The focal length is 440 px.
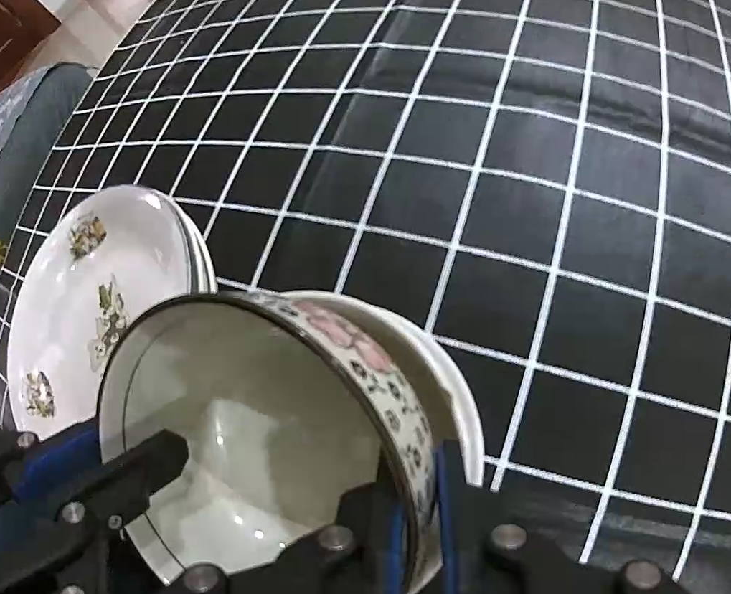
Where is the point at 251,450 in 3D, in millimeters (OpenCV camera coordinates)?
(-40, 51, 140)

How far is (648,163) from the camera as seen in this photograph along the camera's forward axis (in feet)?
0.620

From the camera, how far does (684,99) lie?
0.193 metres

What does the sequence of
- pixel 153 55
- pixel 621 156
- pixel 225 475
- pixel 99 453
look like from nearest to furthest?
pixel 99 453, pixel 225 475, pixel 621 156, pixel 153 55

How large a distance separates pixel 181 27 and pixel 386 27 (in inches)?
9.35

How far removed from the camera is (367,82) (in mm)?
255

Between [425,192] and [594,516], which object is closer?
[594,516]

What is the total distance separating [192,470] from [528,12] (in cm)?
32.5

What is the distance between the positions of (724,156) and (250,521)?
292 mm

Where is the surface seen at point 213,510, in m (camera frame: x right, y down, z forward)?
(-0.054, 0.071, 0.132)

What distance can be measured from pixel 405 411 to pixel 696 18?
13.80 inches

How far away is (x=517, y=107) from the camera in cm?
22.0

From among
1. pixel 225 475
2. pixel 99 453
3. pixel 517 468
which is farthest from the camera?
pixel 517 468

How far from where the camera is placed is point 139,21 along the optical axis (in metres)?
0.403

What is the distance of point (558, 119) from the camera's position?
211mm

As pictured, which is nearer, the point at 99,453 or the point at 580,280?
the point at 99,453

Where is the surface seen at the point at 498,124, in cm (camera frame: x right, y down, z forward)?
(7.0, -9.6, 22.0)

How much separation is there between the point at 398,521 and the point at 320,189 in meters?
0.193

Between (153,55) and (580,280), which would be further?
(153,55)

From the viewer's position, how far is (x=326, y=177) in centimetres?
24.0

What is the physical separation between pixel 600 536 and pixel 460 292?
0.129 m

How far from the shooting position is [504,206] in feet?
0.672

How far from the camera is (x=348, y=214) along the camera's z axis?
228 mm
